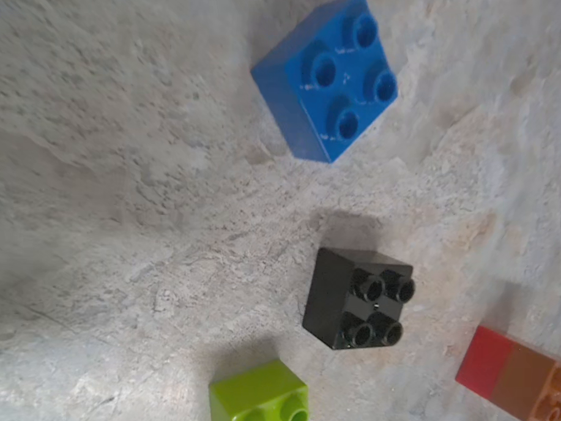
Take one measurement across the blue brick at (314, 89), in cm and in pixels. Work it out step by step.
True size ~ 3.6 cm
Endpoints: (271, 112), (384, 54)
Apparent size = sqrt((384 - 271)**2 + (112 - 54)**2) = 127 px
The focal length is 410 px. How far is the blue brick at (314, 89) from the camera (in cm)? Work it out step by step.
Depth = focal length * true size / apparent size = 410 * 3.6 / 127 = 11.6 cm
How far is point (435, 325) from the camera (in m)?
0.201
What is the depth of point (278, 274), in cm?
14.8
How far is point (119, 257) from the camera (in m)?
0.120
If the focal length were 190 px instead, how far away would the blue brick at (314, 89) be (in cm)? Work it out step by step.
Depth = focal length * true size / apparent size = 190 * 3.6 / 127 = 5.4 cm
